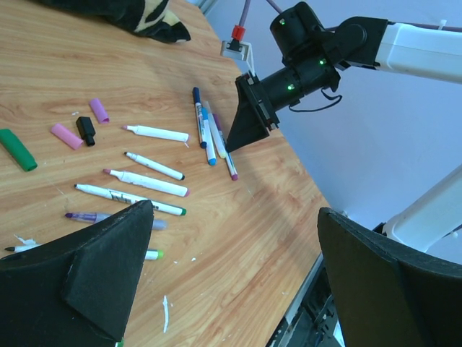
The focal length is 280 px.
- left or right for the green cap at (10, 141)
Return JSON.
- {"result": "left"}
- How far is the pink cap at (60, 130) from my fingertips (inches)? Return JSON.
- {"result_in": 9.4}
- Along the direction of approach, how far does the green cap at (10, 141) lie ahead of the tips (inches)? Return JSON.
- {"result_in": 3.8}
